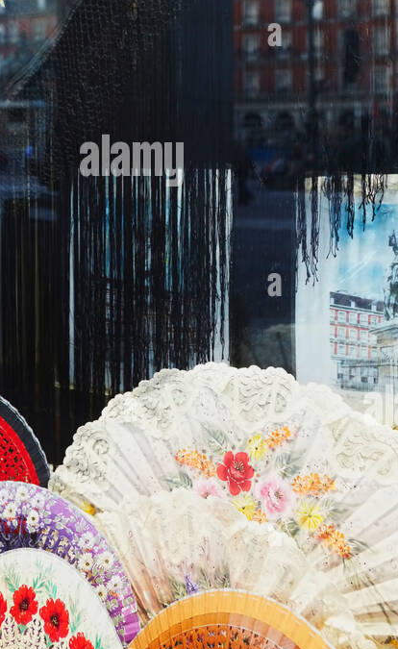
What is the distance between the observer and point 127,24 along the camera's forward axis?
1676 mm

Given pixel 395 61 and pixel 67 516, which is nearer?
pixel 395 61

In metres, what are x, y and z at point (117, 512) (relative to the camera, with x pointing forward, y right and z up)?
(1.77, -0.15, -0.34)

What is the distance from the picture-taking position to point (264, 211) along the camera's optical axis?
161 centimetres

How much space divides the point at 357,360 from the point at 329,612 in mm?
391

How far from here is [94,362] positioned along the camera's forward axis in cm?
181

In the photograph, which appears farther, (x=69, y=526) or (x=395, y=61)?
(x=69, y=526)

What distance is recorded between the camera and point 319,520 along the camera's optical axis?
1584 millimetres

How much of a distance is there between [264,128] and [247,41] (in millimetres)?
153

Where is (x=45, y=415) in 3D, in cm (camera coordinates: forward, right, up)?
(188, -30, -18)

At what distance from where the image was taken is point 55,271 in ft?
6.01

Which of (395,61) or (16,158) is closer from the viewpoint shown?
(395,61)

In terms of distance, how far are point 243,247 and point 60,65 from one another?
1.66 ft

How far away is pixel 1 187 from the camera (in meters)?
1.86

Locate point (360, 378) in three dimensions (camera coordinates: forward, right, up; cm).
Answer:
(159, 26, -8)

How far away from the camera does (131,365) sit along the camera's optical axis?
1.77 meters

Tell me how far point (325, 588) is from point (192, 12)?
979 mm

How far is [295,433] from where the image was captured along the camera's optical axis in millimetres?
1617

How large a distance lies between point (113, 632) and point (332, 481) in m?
0.47

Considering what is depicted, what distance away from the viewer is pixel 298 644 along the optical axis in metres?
1.54

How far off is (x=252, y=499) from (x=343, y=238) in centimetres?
46
